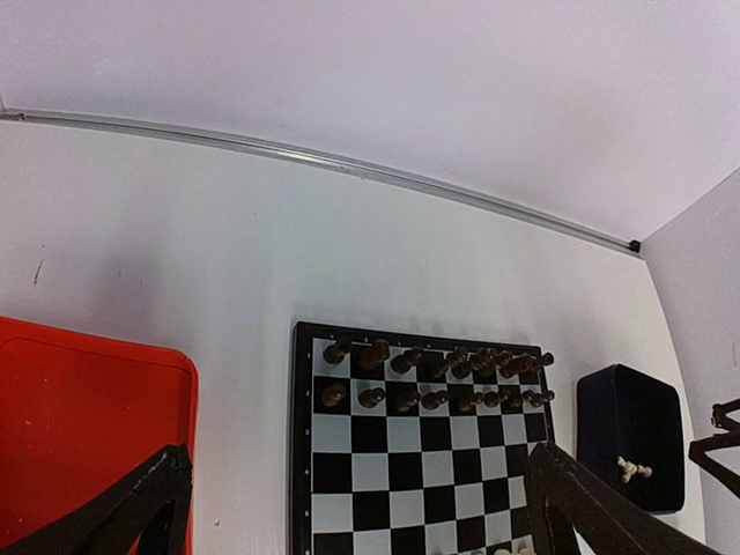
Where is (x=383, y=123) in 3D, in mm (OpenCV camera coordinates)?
(29, -179, 452)

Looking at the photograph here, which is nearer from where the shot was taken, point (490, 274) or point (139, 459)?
point (139, 459)

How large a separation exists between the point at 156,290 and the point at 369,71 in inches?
12.10

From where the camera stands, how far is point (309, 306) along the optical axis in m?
0.36

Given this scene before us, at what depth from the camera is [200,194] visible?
1.224 ft

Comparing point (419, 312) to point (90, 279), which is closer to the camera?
point (90, 279)

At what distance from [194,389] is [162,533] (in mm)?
169

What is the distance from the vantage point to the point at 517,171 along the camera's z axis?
529mm

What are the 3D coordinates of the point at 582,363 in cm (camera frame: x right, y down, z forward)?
(29.5, 12.3, 45.5)

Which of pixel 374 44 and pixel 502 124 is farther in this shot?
pixel 502 124

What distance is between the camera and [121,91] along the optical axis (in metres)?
0.37

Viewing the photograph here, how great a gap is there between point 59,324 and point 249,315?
6.72 inches

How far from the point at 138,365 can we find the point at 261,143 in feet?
0.98

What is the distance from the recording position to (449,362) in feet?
1.08

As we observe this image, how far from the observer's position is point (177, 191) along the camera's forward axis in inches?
14.37

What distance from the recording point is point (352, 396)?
0.31 metres

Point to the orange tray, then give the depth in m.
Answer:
(93,428), 0.236 m

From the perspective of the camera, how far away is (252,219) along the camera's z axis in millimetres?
382
